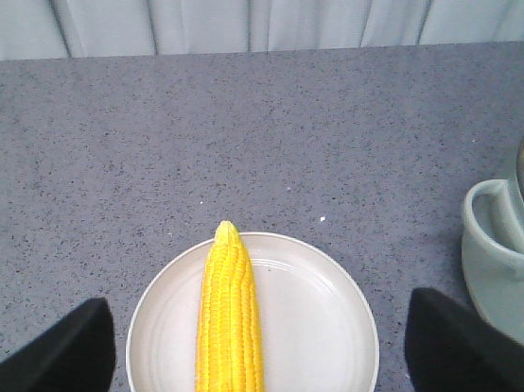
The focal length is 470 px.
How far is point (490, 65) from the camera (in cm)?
64.4
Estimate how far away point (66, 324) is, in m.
0.101
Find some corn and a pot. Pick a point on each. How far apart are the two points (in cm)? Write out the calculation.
Corn: at (230, 389), depth ≈ 32.2 cm
Pot: at (516, 255), depth ≈ 30.6 cm
Gap across the image ≈ 20.7 cm
Depth gap = 32.2 - 30.6 = 1.6 cm
Distance = √(gap across the image² + depth gap²) = √(20.7² + 1.6²) = 20.8 cm
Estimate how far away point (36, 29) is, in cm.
62.3
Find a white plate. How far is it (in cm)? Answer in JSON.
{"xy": [321, 344], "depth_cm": 38.7}
